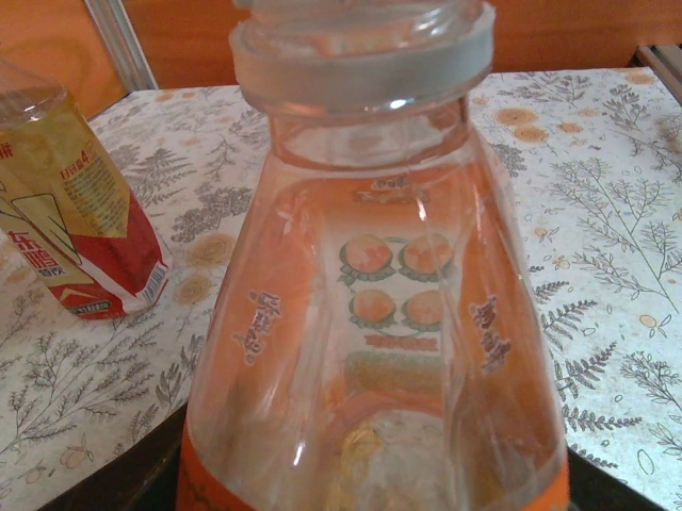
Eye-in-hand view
- the slimmer bottle at pixel <64, 213> distance from point <407, 150>: 0.269 m
- point <81, 412> distance from point <328, 217>: 0.201 m
- point <48, 384> distance from point <498, 142>: 0.400 m
- point <632, 406> distance from point <303, 320>: 0.175 m
